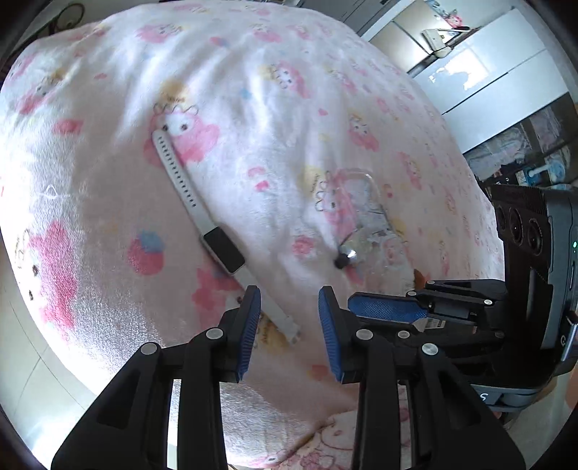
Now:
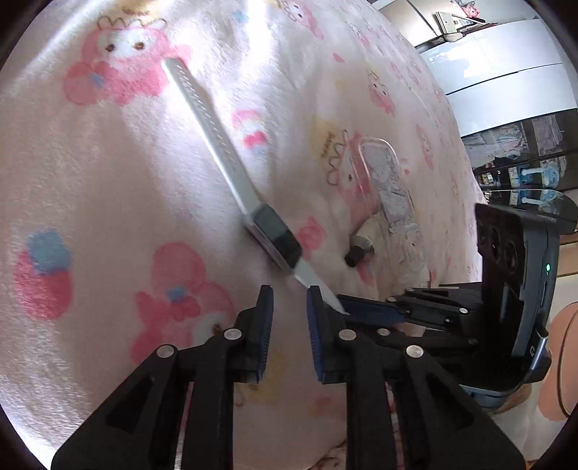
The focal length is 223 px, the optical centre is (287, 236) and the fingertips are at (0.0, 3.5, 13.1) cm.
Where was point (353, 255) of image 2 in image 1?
[340, 261]
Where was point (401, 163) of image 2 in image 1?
[382, 188]
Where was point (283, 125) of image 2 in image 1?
[279, 175]
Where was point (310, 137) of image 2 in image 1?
[301, 180]
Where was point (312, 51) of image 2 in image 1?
[300, 112]
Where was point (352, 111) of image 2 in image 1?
[334, 154]
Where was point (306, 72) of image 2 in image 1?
[296, 132]
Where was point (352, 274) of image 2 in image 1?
[340, 273]
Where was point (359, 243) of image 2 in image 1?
[345, 251]
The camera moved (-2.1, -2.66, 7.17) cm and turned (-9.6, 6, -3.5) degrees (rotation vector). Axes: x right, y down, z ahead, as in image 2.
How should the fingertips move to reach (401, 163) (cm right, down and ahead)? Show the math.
In image 1: (382, 188)
Lens distortion: too large to triangulate
Depth by eye ≈ 23.9 cm
Right of the camera ≈ 14.1 cm
Down from the camera ≈ -9.0 cm
Offset = (right, down, depth) - fingertips = (14.1, -9.0, 23.9) - (0.0, 3.5, 13.1) = (14.1, -12.5, 10.8) cm
Between the fingers? no
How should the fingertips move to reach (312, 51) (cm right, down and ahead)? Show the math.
In image 1: (300, 112)
Lens distortion: too large to triangulate
Depth by eye ≈ 15.2 cm
Right of the camera ≈ 2.3 cm
Down from the camera ≈ -17.0 cm
Offset = (right, down, depth) - fingertips = (2.3, -17.0, 15.2) - (0.0, 3.5, 13.1) = (2.3, -20.5, 2.1) cm
Between the fingers? no
